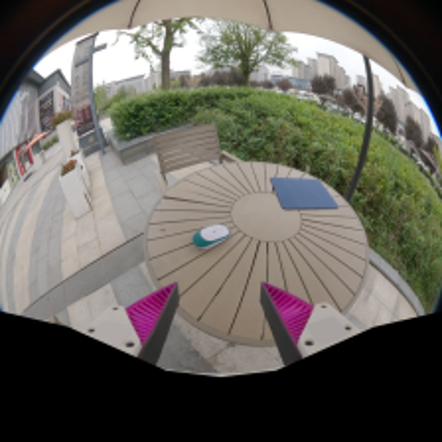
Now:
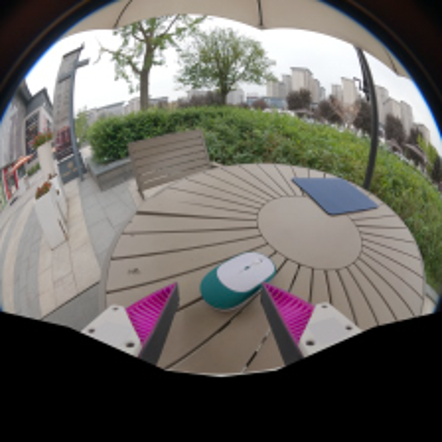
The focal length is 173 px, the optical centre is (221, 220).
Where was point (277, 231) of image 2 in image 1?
[240, 215]
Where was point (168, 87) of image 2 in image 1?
[190, 65]
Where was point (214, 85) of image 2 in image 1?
[236, 65]
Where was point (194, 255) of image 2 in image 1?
[193, 224]
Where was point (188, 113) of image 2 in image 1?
[209, 93]
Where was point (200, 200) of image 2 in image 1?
[202, 191]
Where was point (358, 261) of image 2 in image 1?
[286, 241]
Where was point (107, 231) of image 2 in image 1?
[130, 202]
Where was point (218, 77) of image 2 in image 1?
[239, 59]
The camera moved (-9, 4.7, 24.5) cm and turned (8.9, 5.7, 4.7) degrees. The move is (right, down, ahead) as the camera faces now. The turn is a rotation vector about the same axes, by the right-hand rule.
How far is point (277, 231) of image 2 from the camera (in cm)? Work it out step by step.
Match in image 1: (240, 215)
Lens distortion: small
With the camera's turn undone = (240, 215) rotated by (-8.9, -5.7, -4.7) degrees = (223, 241)
Disparity in x = 223 − 277 = -54 px
Pixels from centre = 223 − 221 = 2 px
Depth = (focal length × move right − pixels from centre × move ahead) / disparity = (173 × (-9) − 2 × 24.5) / (-54) = (-1557 − 49) / (-54) = -1606 / (-54) = 29.7 cm
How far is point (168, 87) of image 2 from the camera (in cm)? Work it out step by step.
Match in image 1: (190, 65)
Lens distortion: too large to triangulate
Depth ≈ 406.7 cm
